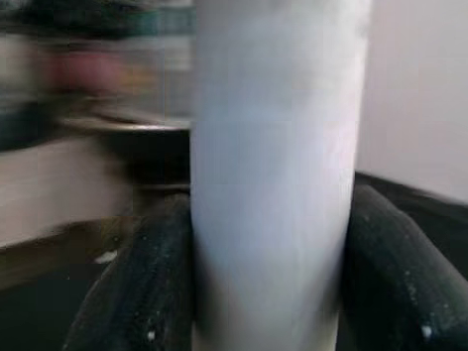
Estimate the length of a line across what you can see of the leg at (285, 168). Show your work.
True span: about 3.1 cm
Edge pixels: (190, 168), (353, 168)
Span in the image = 353 - 190 = 163 px
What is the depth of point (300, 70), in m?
0.06
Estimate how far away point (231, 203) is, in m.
0.07
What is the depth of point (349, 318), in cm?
8.1
